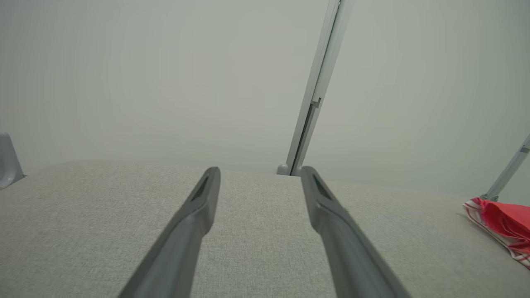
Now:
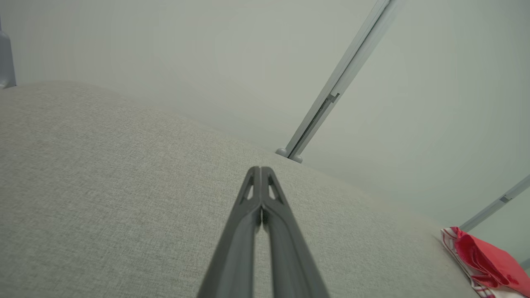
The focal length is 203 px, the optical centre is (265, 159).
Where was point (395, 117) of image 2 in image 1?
[383, 103]
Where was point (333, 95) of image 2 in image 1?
[316, 100]
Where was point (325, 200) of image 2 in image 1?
hidden
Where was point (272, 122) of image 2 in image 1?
[265, 142]
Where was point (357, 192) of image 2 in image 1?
[364, 190]
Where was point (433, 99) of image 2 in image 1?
[415, 75]
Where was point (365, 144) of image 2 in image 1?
[363, 137]
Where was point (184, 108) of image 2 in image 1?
[179, 153]
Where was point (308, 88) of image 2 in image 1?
[289, 101]
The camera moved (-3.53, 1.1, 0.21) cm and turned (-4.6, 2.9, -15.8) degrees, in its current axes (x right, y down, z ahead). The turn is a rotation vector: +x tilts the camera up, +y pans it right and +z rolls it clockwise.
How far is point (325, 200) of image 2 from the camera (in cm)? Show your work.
Same point in image 1: hidden, so can't triangulate
Estimated depth ~ 34.8 cm
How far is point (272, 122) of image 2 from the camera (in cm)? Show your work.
Same point in image 1: (265, 142)
Lens distortion: small
With the camera's turn undone = (265, 142) rotated by (4.6, -2.9, 15.8) degrees = (262, 125)
Shift in x = 262 - 272 = -10 px
Pixels from centre = 262 - 265 = -3 px
Depth = (focal length * move right - pixels from centre * move ahead) / shift = (203 * (-3.53) - (-3) * 0.21) / (-10) = (-716.59 - (-0.63)) / (-10) = -715.96 / (-10) = 71.6 cm
